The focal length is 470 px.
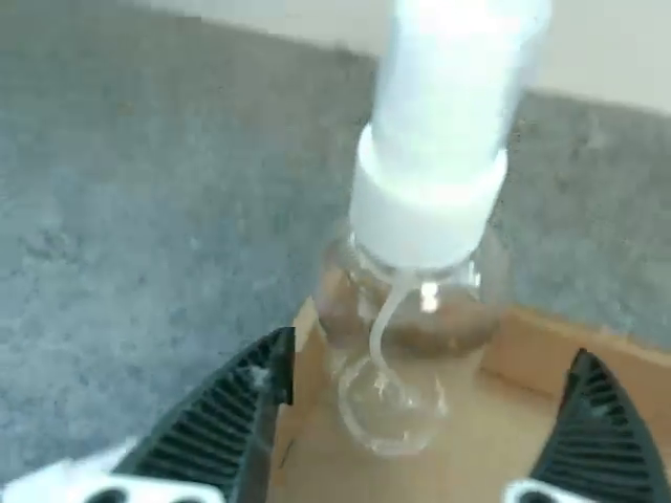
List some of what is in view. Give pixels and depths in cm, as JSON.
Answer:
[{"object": "capped bottle", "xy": [415, 303], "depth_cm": 8.5}]

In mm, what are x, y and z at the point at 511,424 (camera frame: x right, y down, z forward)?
(54, 57, 157)

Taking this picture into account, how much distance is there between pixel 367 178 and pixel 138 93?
10.34 inches

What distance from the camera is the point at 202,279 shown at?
0.200 meters

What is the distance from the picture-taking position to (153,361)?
7.01 inches

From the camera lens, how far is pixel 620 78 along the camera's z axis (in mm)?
250

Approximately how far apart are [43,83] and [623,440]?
345 millimetres

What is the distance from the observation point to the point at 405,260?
0.073 m

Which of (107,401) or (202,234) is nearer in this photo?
(107,401)

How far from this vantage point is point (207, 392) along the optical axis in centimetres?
9.7

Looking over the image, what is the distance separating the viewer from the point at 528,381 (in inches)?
6.39

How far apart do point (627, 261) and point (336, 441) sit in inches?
5.53

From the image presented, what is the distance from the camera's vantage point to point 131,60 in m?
0.304

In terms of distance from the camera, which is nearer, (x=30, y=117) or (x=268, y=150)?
(x=268, y=150)

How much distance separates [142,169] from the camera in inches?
9.52

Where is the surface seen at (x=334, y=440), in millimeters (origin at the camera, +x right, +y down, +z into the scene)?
(-4, 62, 156)

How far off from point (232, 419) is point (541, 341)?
97 mm
